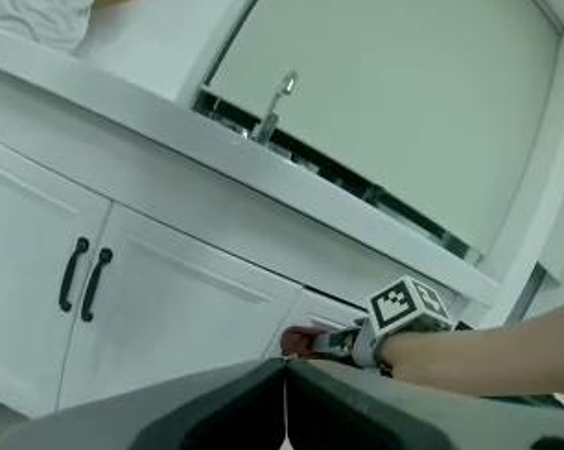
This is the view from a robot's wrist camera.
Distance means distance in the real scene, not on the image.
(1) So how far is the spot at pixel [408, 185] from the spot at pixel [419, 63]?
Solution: 51.8 cm
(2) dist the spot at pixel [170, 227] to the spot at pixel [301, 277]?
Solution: 19.8 cm
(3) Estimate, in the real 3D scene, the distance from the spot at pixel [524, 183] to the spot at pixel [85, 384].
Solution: 188.3 cm
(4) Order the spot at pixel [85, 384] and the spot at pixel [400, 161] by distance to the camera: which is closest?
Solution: the spot at pixel [85, 384]
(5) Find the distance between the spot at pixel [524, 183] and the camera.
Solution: 120.1 cm
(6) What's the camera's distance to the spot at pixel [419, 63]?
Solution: 99.6 cm
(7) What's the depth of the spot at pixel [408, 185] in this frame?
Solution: 110.0 cm
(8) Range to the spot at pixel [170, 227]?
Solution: 35.2 cm
